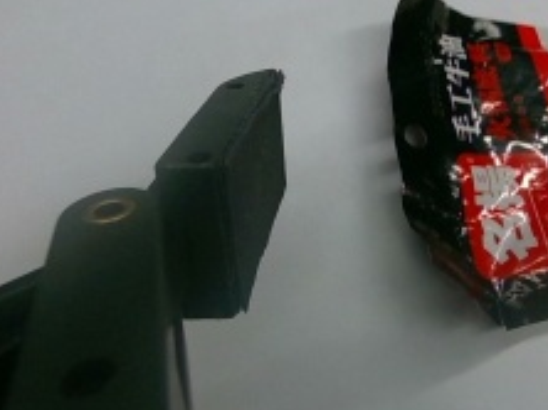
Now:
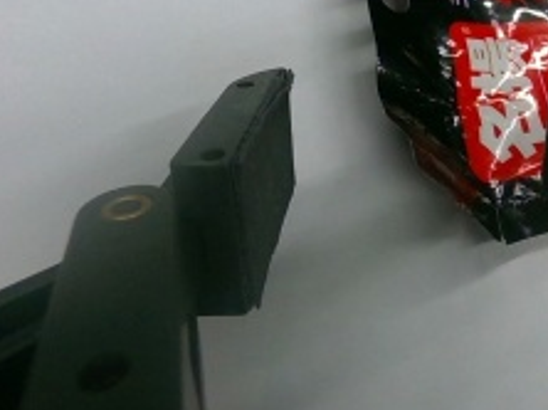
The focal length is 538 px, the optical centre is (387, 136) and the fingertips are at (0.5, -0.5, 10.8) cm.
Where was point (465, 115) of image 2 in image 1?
[471, 227]
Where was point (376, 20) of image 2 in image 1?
[401, 154]
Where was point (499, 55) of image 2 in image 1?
[497, 179]
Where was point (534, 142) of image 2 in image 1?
[526, 246]
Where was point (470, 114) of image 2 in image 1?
[475, 226]
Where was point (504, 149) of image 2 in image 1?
[503, 253]
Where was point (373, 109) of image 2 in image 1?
[400, 222]
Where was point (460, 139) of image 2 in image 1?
[467, 245]
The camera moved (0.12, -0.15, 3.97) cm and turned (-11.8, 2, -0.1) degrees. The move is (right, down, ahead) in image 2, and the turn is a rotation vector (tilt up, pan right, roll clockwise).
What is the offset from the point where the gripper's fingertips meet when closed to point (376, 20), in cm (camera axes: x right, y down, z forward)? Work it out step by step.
Same point in image 1: (401, 154)
Lens distortion: small
Corrected for the turn = (401, 154) rotated by (11.8, -2, 0.1) degrees = (382, 42)
Parallax in y = 42 - 20 = 22 px
Pixels from centre = 42 - 136 = -94 px
Depth = (focal length × move down - pixels from centre × move ahead) / parallax = (538 × (-0.15) - (-94) × 3.97) / 22 = (-80.7 - (-373.18)) / 22 = 292.48 / 22 = 13.3 cm
Right of the camera = (x - centre x) × depth / focal length = (376 - 387) × 13.3 / 538 = -0.3 cm
Down from the camera = (y - centre y) × depth / focal length = (20 - 136) × 13.3 / 538 = -2.9 cm
From the fingertips = (right, down, depth) - fingertips = (-0.3, -2.9, 13.3) - (0.5, -0.5, 10.8) = (-0.8, -2.4, 2.5) cm
Between the fingers? no
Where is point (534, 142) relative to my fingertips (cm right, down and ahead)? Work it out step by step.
Same point in image 1: (526, 246)
Lens distortion: small
Corrected for the turn = (526, 246) rotated by (11.8, -2, 0.1) degrees = (503, 133)
Parallax in x = 503 - 534 = -31 px
Pixels from centre = 503 - 387 = 116 px
Depth = (focal length × move right - pixels from centre × move ahead) / parallax = (538 × 0.12 - 116 × 3.97) / (-31) = (64.56 - 460.52) / (-31) = -395.96 / (-31) = 12.8 cm
Right of the camera = (x - centre x) × depth / focal length = (534 - 387) × 12.8 / 538 = 3.5 cm
Down from the camera = (y - centre y) × depth / focal length = (142 - 136) × 12.8 / 538 = 0.1 cm
From the fingertips = (right, down, depth) - fingertips = (3.5, 0.1, 12.8) - (0.5, -0.5, 10.8) = (3.0, 0.6, 2.0) cm
Between the fingers? no
